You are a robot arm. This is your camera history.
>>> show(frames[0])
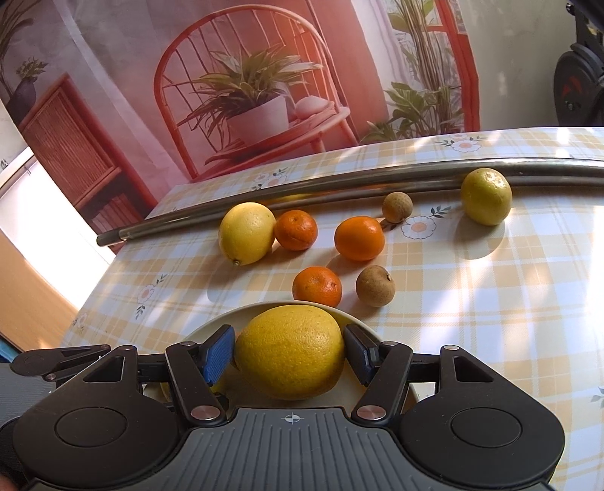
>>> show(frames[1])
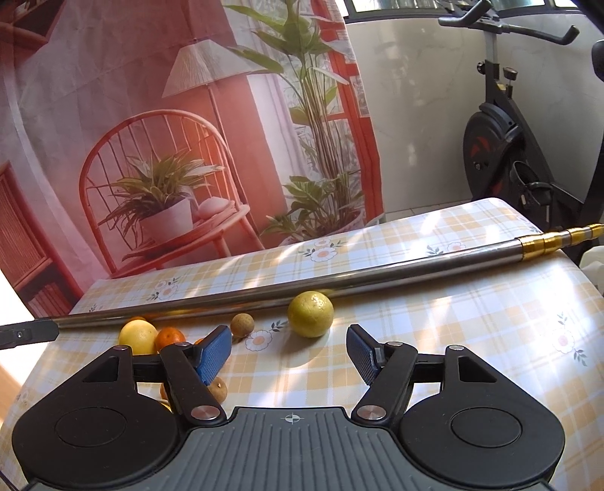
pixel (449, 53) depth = 33.9 inches
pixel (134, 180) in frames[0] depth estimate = 22.9 inches
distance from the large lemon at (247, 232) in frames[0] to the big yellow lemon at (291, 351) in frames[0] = 6.1 inches
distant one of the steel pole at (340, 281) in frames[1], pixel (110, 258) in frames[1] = Pixel (110, 258) in frames[1]
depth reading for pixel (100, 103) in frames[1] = 18.3 inches
